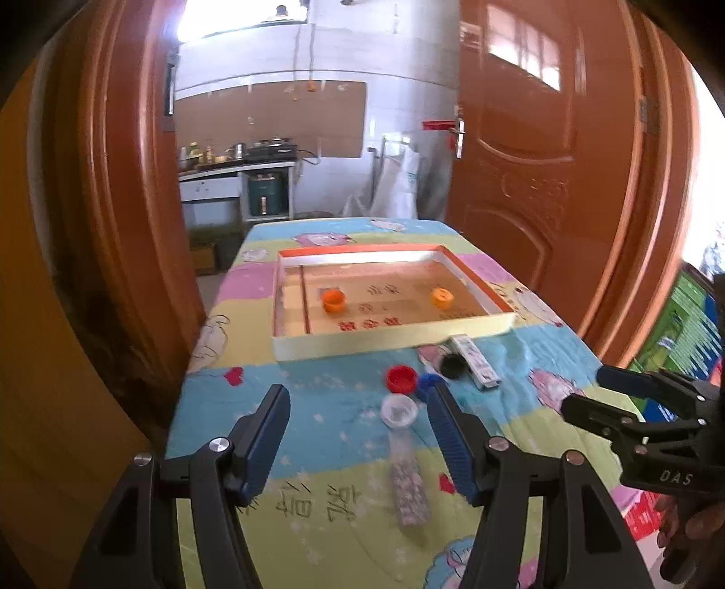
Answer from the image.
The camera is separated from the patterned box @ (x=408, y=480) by 167 millimeters.
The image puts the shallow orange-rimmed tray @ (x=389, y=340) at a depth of 295 millimeters.
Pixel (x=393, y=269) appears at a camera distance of 457 millimeters.
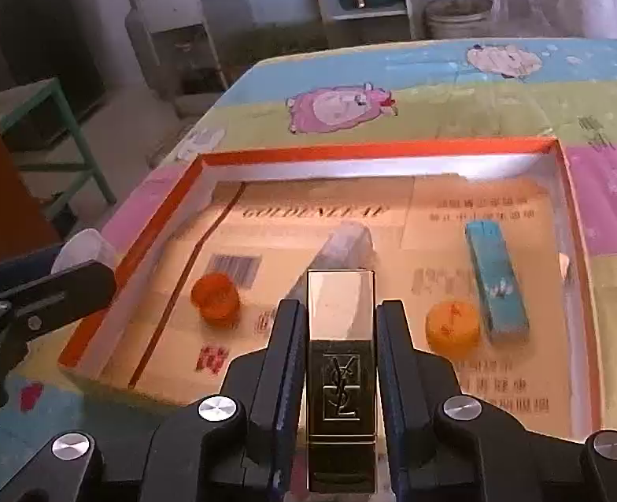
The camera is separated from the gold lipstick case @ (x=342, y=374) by 102 millimeters.
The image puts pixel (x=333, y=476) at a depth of 103 millimeters.
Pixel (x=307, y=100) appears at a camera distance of 520 millimeters.
